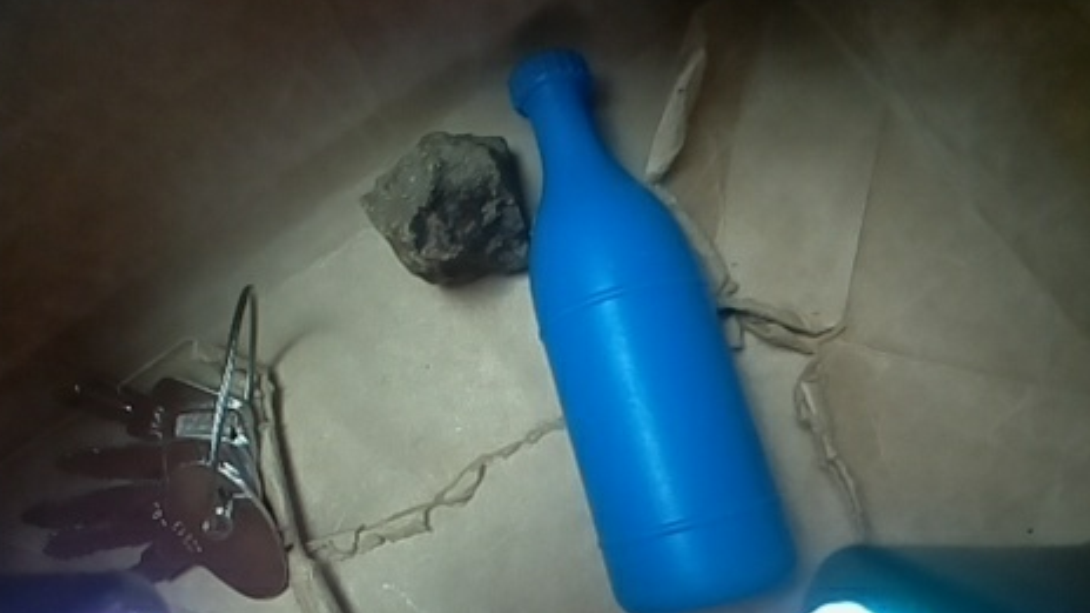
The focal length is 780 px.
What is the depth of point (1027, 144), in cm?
13.9
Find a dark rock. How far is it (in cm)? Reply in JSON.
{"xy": [447, 205], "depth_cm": 14.4}
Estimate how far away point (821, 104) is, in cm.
15.5
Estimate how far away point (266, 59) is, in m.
0.159
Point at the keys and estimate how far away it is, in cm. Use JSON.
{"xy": [189, 482], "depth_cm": 17.1}
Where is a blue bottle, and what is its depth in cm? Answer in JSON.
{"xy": [644, 367], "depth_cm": 13.3}
